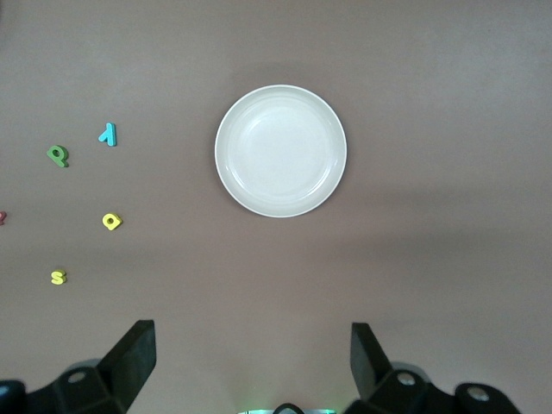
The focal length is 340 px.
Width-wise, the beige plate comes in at 8 inches.
